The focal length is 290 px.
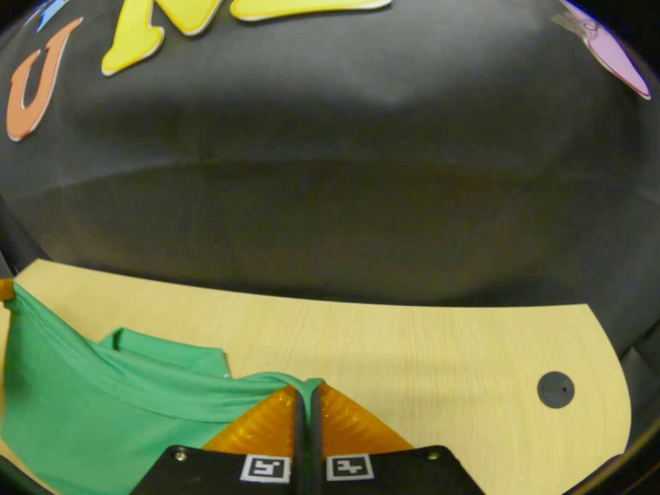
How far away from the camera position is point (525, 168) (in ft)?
0.689

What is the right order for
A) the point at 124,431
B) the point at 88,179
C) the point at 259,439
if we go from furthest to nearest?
the point at 88,179, the point at 124,431, the point at 259,439

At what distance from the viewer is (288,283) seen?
13.33 inches

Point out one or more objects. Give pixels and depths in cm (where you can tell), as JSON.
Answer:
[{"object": "table", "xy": [442, 376], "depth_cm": 22.4}, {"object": "shirt", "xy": [94, 411]}]

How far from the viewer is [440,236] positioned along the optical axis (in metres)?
0.271

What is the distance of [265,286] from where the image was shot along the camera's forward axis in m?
0.346

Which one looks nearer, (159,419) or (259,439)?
(259,439)

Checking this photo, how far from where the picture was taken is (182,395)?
189mm

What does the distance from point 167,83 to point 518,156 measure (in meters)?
0.364

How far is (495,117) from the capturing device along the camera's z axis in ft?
0.619

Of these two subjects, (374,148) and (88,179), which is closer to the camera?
(374,148)

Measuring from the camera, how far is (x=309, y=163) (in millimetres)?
246

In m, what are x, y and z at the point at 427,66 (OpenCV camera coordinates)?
(0.086, -0.174, 0.176)

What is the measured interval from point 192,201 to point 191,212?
0.017 meters

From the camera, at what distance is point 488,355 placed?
239 mm

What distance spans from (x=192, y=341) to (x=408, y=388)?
0.761ft

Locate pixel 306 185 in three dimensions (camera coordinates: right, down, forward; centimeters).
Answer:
(-2.2, -6.8, 26.0)

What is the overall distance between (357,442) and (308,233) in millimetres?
238
